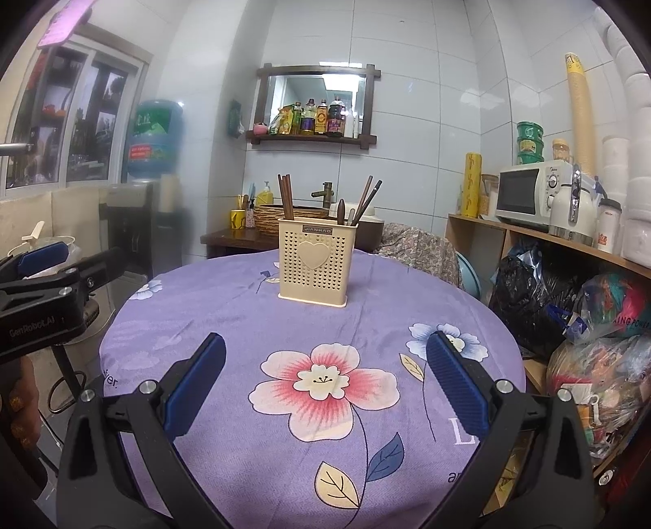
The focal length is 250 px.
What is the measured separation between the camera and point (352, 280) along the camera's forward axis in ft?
2.02

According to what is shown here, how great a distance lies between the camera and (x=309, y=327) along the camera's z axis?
0.38 m

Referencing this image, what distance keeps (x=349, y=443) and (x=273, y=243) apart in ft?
3.08

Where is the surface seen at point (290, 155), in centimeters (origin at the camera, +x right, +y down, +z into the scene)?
(-21.4, -64.7, 140.0)

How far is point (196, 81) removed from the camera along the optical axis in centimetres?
93.4

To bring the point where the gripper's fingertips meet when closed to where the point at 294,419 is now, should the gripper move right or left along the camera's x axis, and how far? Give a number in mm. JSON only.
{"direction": "left", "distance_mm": 32}

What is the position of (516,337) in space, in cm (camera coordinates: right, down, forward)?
(61.8, 24.2, 61.2)

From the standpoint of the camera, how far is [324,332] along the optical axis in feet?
1.22

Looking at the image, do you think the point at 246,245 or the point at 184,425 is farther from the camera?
the point at 246,245

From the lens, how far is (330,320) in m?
0.41

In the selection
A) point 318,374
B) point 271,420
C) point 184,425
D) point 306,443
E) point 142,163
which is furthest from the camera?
point 142,163

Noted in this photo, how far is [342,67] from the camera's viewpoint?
1180 mm

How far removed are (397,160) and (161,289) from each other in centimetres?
136.3

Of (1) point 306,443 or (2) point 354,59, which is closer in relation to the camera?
(1) point 306,443

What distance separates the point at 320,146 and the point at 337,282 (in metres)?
1.17

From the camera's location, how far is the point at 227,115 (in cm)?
108.0

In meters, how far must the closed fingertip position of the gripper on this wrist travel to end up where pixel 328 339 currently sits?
0.24

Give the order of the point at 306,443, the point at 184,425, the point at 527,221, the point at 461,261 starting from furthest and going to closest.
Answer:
the point at 461,261
the point at 527,221
the point at 306,443
the point at 184,425

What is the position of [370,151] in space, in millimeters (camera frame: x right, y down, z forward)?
(262, -658, 1351)

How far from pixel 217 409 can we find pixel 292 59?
1.81 metres

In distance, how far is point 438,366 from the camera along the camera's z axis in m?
0.09

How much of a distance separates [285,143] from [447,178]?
1014 millimetres

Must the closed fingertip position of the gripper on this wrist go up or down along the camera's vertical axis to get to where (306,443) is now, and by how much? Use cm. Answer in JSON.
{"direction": "down", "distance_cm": 12.2}

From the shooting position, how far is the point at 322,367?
0.29 metres

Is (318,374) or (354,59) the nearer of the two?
(318,374)

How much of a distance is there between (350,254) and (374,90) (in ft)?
4.41

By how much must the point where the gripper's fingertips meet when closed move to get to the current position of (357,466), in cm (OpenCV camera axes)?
(2.5, 13.1, 2.5)
